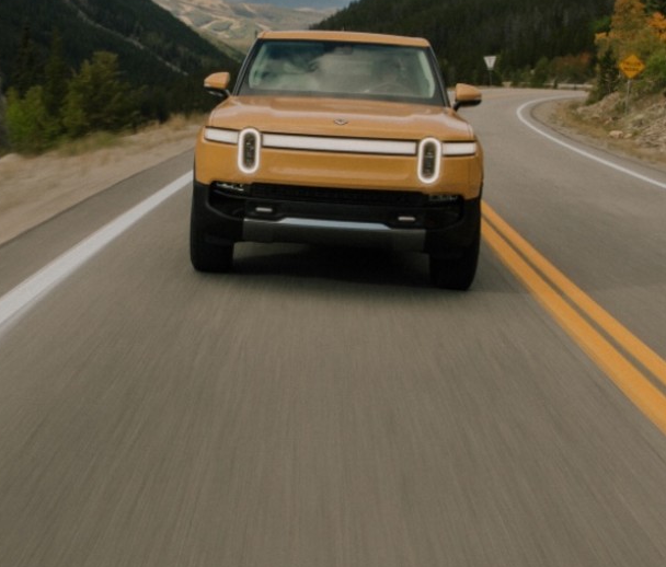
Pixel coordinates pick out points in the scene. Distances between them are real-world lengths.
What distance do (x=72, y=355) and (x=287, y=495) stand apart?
216cm

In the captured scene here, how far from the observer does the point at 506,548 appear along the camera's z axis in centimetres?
336

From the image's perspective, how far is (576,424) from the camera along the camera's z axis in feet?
15.3

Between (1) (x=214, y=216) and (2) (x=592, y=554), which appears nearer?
(2) (x=592, y=554)

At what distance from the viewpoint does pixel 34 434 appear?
438 centimetres

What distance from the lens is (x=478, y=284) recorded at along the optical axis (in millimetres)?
7769

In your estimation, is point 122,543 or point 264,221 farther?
point 264,221

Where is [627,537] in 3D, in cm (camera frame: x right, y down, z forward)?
(94, 81, 348)

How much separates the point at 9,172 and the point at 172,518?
14231mm

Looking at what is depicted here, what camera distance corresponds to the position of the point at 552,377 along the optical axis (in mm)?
5404

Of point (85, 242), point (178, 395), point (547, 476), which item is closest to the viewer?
point (547, 476)

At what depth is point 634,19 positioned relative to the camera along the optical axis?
75150 mm

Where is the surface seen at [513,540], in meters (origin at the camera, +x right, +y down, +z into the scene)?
(0.57, 0.80, 3.43)

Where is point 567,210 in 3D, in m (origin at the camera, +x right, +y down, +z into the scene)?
(2.69, -0.83, 12.23)

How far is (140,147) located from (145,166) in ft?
16.3

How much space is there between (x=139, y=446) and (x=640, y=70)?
53462 millimetres

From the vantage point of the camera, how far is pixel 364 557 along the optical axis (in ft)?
10.8

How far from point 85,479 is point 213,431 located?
67 centimetres

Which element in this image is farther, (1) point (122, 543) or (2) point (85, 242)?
(2) point (85, 242)

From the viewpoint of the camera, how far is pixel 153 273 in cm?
774

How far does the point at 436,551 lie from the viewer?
10.9 ft

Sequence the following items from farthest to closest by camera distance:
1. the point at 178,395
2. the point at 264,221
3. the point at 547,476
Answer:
the point at 264,221 → the point at 178,395 → the point at 547,476

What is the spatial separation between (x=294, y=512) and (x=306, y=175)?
3.70 meters
